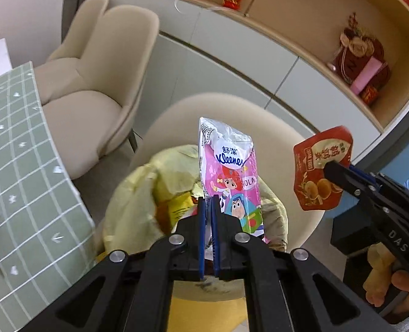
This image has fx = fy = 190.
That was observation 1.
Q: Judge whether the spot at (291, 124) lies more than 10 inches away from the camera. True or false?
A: True
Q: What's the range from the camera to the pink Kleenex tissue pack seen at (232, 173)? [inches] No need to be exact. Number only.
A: 6
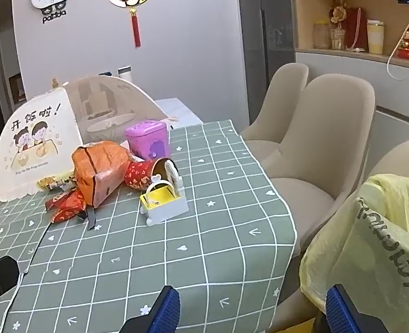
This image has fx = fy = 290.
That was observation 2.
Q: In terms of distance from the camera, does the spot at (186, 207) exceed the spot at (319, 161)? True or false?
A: False
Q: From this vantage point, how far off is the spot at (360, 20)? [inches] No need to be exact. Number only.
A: 47
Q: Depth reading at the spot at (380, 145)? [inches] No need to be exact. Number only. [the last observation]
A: 38
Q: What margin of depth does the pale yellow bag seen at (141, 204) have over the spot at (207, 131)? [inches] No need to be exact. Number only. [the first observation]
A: 2
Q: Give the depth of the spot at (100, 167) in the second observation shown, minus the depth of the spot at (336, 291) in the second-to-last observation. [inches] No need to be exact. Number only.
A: 18
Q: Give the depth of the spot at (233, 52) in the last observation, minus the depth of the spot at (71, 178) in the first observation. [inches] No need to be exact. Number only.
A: 65
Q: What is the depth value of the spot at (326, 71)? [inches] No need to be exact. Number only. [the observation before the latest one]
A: 18
